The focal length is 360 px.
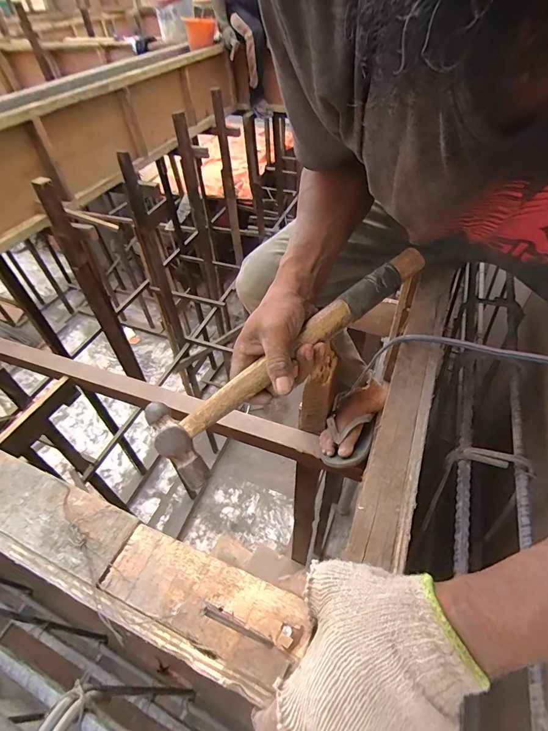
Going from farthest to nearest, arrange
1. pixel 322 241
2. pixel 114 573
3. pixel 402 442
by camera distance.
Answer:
pixel 322 241 → pixel 402 442 → pixel 114 573

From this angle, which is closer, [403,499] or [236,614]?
[236,614]

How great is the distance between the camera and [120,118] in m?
1.95

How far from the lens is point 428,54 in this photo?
0.600ft

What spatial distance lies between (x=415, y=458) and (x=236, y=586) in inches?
7.69

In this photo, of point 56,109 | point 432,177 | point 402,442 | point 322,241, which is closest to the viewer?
point 432,177

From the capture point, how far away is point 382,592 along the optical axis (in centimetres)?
23.0

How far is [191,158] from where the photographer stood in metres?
2.37

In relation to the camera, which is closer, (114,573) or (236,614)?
(236,614)

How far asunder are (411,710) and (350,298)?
0.31 meters

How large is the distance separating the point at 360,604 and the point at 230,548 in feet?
5.40

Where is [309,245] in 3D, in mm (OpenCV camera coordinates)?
(39, -133, 393)

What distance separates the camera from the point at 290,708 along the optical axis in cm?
20.7

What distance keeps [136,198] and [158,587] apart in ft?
7.32

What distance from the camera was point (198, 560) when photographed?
288mm

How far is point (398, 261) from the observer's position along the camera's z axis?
380mm

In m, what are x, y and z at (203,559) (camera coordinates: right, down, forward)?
(-0.057, 0.157, 0.288)

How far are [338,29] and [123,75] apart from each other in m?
2.51

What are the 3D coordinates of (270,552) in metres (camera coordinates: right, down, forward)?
(-0.018, 0.848, 1.612)

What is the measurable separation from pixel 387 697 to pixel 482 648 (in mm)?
60

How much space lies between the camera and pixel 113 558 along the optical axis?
29.5 centimetres

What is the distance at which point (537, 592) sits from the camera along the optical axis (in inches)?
7.72
